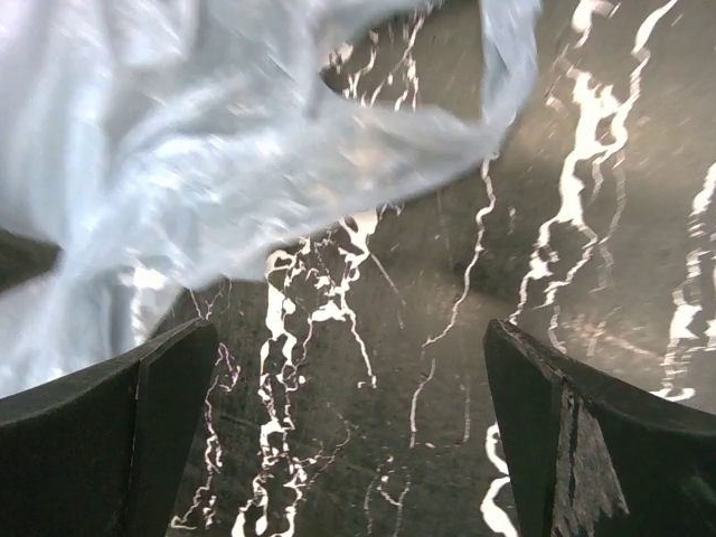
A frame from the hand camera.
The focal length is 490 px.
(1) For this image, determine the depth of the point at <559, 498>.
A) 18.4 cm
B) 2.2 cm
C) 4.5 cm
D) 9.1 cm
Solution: D) 9.1 cm
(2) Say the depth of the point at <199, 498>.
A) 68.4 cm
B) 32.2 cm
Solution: B) 32.2 cm
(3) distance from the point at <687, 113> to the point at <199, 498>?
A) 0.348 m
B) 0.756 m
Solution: A) 0.348 m
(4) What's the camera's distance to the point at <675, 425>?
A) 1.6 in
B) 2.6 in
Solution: B) 2.6 in
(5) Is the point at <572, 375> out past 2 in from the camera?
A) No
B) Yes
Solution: B) Yes
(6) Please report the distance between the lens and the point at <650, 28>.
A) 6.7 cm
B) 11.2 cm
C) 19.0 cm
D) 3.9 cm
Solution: C) 19.0 cm
